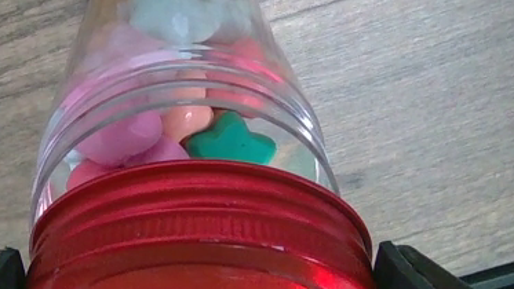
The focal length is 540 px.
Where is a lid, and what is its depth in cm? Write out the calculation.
Location: (193, 282)
Edges: (28, 282), (372, 282)
Size in the image = 372 - 28 = 344 px
Physical size: about 5.4 cm
Distance = focal length * physical size / size in the image = 540 * 5.4 / 344 = 8.5 cm
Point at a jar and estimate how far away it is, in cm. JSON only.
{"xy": [201, 256], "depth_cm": 7.6}
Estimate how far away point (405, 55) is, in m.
0.226
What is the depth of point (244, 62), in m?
0.122
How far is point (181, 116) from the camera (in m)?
0.109
